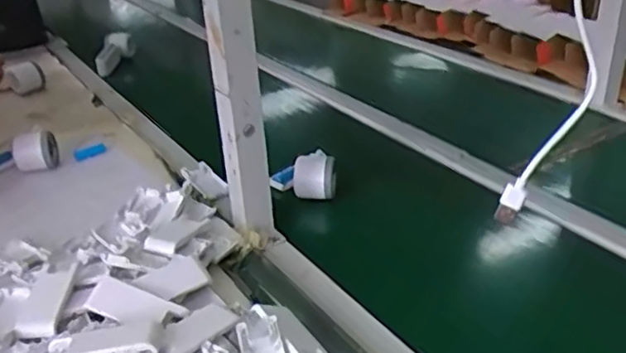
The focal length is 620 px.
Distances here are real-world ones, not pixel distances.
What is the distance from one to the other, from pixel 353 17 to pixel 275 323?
4.513 feet

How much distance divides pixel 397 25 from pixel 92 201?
0.994m

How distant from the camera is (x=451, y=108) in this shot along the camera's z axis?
186.6 centimetres

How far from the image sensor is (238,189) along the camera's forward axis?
0.757 m

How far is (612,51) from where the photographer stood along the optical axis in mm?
1030

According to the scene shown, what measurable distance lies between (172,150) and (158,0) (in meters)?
1.602

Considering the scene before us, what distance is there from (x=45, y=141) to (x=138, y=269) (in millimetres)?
372

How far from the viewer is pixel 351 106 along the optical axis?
1.749 m

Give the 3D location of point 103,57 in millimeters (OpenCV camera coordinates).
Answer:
(-464, -263, 1375)

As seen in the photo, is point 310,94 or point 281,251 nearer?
point 281,251

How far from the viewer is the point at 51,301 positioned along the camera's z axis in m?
0.613

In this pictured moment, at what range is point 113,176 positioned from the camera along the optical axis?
1.008 m

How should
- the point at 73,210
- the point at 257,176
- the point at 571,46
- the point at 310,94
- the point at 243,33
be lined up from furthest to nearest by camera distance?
the point at 310,94
the point at 571,46
the point at 73,210
the point at 257,176
the point at 243,33

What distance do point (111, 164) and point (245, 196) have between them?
352 mm

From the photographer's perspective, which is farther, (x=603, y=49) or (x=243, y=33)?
(x=603, y=49)

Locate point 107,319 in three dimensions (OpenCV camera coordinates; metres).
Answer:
(-0.198, 0.137, 0.597)

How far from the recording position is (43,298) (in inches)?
24.61

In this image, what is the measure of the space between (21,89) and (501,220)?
120.5cm

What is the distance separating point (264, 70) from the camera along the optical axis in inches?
57.83

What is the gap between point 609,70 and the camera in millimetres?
1035

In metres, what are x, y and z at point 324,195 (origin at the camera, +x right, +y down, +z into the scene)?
(0.015, 0.025, 0.850)

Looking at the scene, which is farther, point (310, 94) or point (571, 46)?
point (310, 94)

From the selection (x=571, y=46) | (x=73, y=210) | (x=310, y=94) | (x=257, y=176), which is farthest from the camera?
(x=310, y=94)
